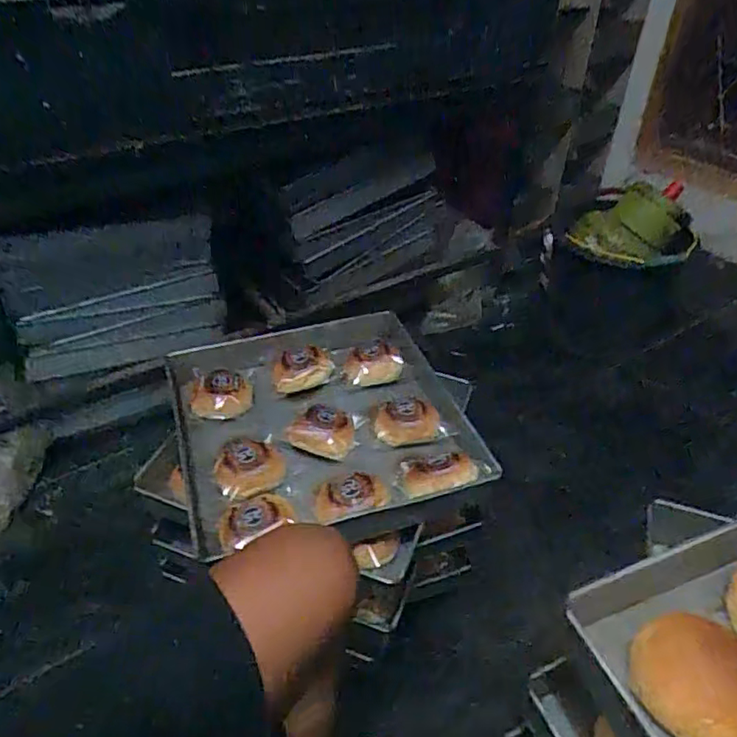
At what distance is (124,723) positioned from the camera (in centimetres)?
101.5

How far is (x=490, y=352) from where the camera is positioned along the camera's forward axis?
159.5 cm

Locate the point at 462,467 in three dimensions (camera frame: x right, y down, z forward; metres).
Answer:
(0.125, 0.132, 0.773)

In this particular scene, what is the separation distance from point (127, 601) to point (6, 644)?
0.689 ft

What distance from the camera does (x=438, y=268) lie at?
149.7 cm

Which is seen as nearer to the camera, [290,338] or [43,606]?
[290,338]

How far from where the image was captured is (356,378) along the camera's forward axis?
37.94 inches

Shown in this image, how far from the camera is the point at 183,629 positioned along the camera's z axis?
110.0 centimetres

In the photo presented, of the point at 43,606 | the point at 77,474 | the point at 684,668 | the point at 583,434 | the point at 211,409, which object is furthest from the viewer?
the point at 583,434

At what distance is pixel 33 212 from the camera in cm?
113.0

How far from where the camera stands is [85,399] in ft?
4.120

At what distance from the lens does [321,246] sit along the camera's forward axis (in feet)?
4.251

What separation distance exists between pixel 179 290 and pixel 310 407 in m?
0.485

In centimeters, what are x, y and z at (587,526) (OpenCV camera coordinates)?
(34.4, 24.9, 91.6)

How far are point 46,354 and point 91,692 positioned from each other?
26.25 inches

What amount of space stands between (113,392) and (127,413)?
0.057 m

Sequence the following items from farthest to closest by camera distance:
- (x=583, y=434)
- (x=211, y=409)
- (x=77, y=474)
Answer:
(x=583, y=434) → (x=77, y=474) → (x=211, y=409)

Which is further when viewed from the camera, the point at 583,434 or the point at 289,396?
the point at 583,434

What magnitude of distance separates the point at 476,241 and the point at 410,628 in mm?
930

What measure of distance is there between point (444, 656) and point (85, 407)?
0.887m

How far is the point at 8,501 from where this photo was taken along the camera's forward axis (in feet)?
3.757

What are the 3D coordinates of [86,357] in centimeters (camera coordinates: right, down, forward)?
(-60.6, -2.3, 125.0)

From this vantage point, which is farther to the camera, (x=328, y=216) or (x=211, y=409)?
(x=328, y=216)
